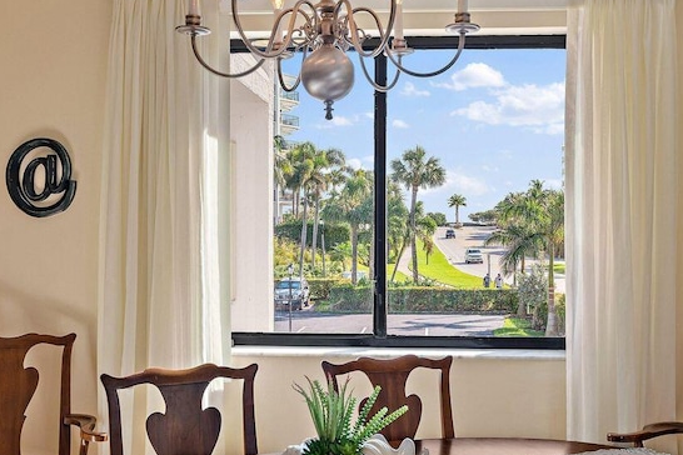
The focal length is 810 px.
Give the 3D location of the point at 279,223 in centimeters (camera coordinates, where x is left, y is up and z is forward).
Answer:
(30, 2, 395)

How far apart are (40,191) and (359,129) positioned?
149 centimetres

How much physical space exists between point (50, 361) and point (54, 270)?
409 millimetres

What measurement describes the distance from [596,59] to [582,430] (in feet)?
5.11

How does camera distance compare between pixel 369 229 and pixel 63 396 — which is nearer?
pixel 63 396

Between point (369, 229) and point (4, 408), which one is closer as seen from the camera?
point (4, 408)

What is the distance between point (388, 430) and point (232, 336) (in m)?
1.28

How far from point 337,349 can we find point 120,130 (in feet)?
4.54

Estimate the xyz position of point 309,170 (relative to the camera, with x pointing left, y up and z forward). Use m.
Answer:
(0.16, 0.28, 3.93)

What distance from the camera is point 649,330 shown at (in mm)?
3333

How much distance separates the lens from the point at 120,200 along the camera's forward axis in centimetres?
346

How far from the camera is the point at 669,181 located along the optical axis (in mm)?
3329

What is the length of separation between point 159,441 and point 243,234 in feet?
5.43

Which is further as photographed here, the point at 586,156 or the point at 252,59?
the point at 252,59

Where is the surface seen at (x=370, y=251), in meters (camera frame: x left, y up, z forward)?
(-0.14, -0.12, 3.90)

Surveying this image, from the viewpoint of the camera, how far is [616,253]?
3.31 m

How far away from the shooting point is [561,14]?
144 inches

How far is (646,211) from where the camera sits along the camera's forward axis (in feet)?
10.9

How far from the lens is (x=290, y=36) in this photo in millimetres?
2091

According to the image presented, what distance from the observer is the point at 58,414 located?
358 cm

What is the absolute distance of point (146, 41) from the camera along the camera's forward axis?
3.46 meters
